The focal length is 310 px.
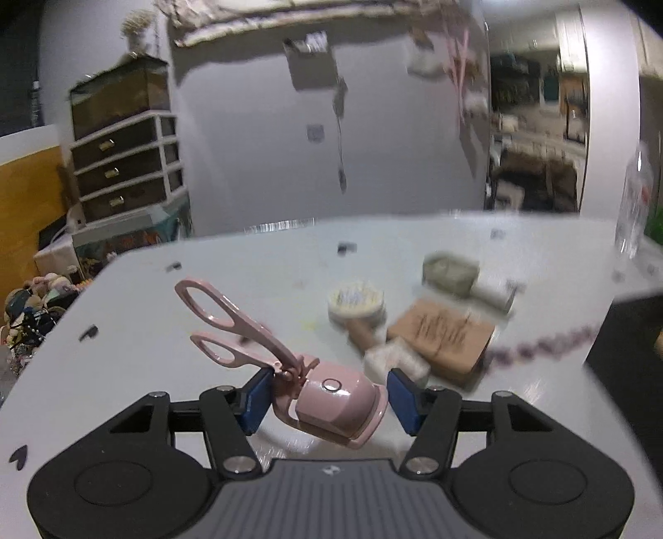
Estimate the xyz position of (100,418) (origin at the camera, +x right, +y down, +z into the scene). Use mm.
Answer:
(-194, 97, 193)

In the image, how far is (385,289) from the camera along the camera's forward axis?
0.33m

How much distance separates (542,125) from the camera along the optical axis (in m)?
2.04

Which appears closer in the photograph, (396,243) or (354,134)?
(396,243)

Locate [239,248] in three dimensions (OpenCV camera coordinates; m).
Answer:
(-0.138, -0.081, 0.451)

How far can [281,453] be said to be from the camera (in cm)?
17.8

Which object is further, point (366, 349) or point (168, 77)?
point (168, 77)

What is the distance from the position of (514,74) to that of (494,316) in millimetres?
3278

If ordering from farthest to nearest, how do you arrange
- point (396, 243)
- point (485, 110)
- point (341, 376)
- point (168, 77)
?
1. point (485, 110)
2. point (168, 77)
3. point (396, 243)
4. point (341, 376)

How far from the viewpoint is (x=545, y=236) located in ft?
1.46

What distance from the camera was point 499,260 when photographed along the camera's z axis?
0.38 m

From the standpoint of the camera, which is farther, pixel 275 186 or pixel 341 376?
pixel 275 186

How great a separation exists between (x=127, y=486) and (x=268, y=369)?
9.5 centimetres

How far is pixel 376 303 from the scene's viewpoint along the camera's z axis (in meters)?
0.28

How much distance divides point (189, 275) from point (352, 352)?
0.26 m

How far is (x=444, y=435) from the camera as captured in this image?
0.07 metres

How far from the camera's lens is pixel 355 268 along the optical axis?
14.75 inches

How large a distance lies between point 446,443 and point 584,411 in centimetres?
20.4

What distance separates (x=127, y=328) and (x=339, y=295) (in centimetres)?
24.2

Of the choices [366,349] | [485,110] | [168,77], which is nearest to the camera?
[366,349]

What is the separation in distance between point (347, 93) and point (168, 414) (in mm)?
1066

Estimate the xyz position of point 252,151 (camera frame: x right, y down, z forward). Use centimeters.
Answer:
(-26.4, -50.9, 93.9)

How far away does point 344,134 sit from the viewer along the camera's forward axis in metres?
0.94
